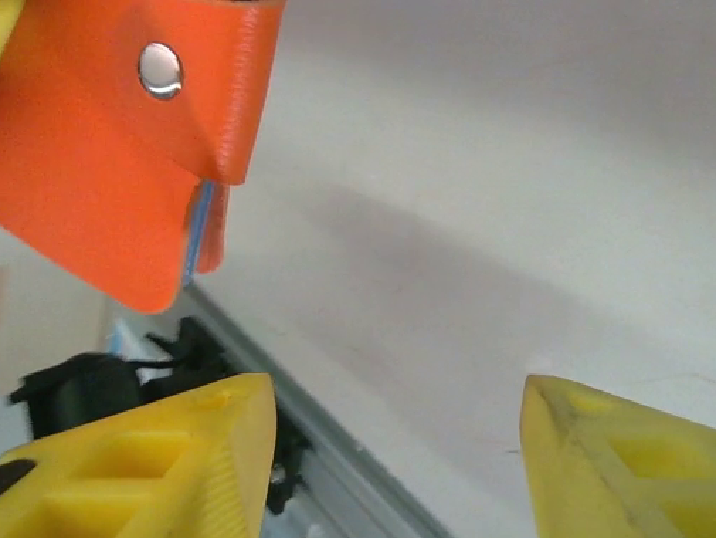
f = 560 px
The lateral and vertical move bringing the gripper in line with the round silver snap @ (159, 68) is 0.043 meters to the left and 0.049 meters up.
The round silver snap @ (159, 68) is at a depth of 0.100 meters.
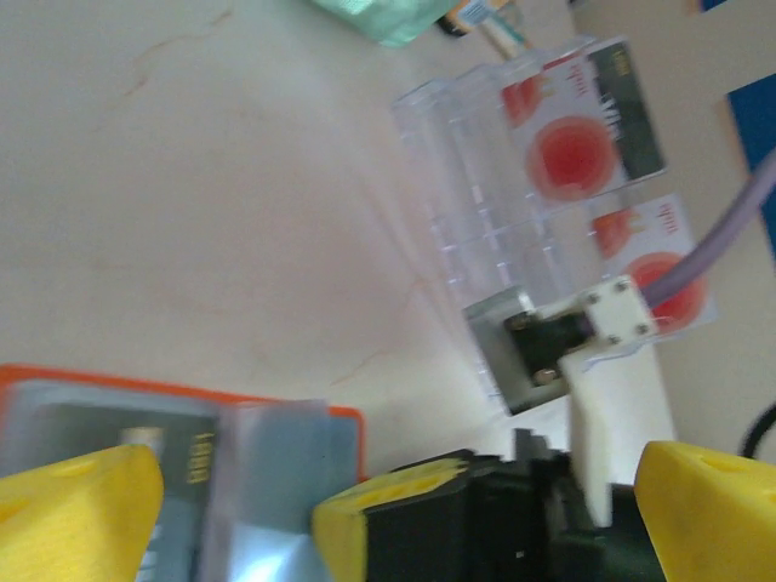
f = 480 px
The holder @ (182, 400) is at a depth of 0.170 meters.
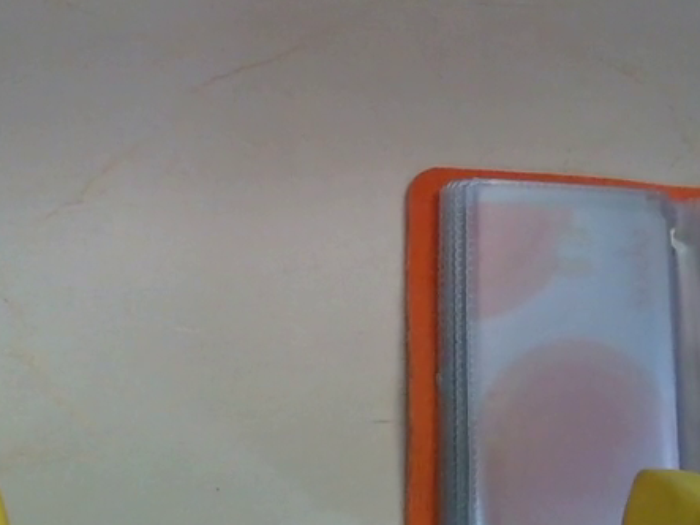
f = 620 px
The card holder @ (555, 386) is at a depth of 0.144 meters.
